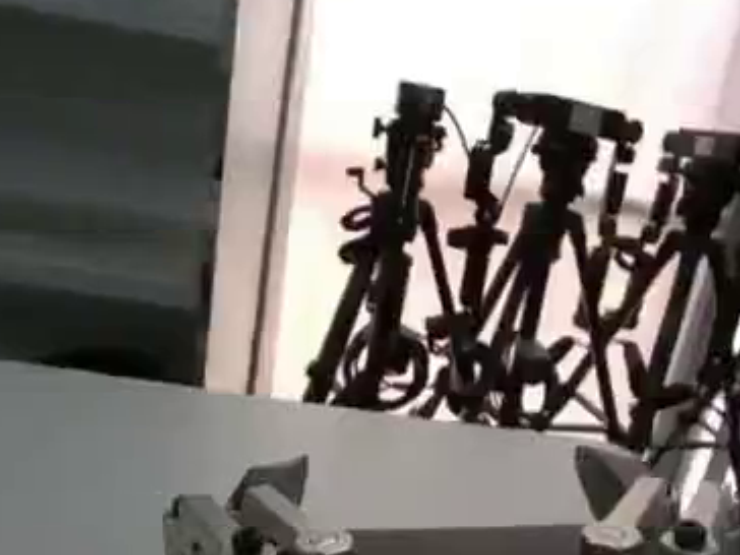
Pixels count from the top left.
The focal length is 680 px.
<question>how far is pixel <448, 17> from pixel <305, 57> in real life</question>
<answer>It comes to 0.3 m.</answer>
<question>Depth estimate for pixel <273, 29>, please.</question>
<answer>It's about 1.1 m away.</answer>
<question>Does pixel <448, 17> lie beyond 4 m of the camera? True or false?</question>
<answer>false</answer>
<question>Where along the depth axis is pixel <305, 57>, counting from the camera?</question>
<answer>Depth: 1.4 m.</answer>
